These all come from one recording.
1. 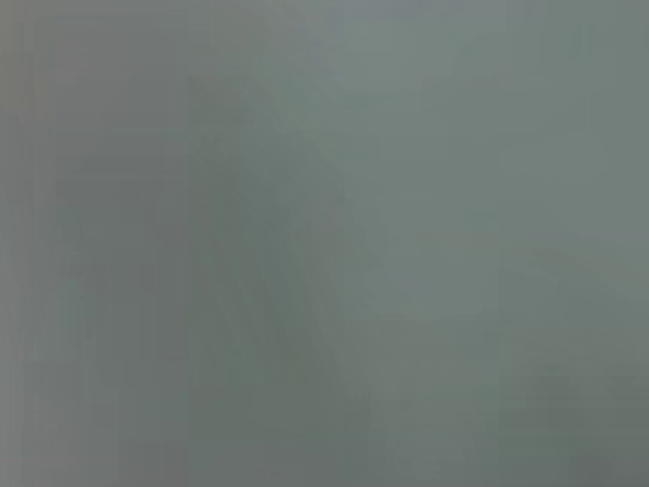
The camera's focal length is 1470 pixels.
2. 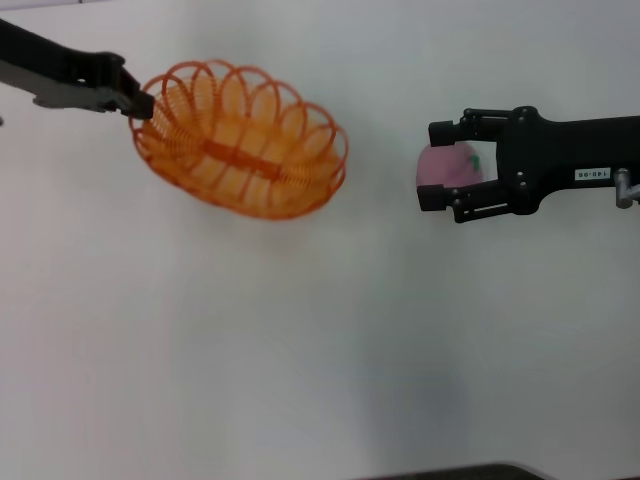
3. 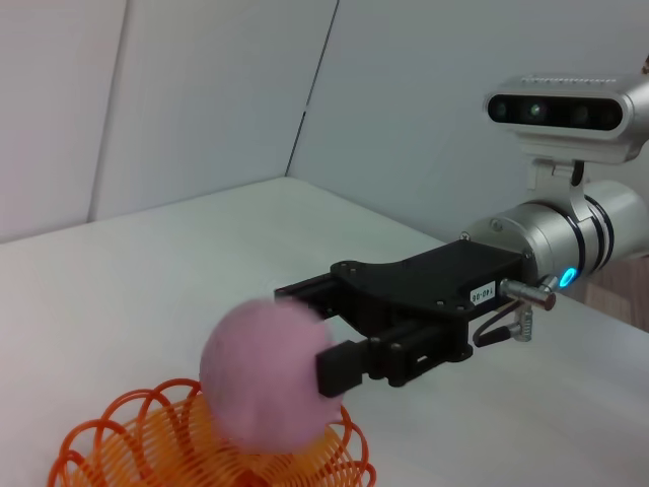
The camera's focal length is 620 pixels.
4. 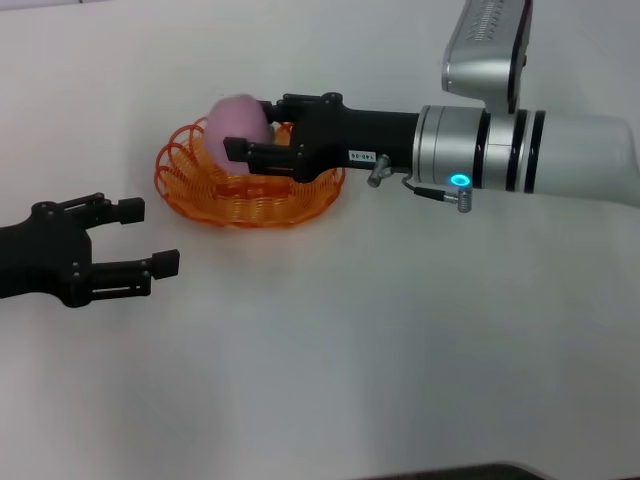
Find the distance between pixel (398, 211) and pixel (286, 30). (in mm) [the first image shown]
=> About 56 millimetres.
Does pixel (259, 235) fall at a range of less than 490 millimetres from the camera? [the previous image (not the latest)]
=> nope
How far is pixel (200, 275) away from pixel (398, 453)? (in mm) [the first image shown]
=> Somewhere around 63 millimetres.
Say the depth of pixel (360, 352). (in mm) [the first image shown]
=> Pixel (360, 352) sits about 350 millimetres away.
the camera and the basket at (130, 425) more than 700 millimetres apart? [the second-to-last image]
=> nope
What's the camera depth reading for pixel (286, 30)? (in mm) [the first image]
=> It's roughly 385 millimetres from the lens.
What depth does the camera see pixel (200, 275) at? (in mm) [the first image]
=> Estimated at 337 millimetres.
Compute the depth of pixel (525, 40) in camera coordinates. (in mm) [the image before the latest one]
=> I'd estimate 742 millimetres.
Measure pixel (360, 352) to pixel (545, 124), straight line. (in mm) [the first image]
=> Close to 106 millimetres.
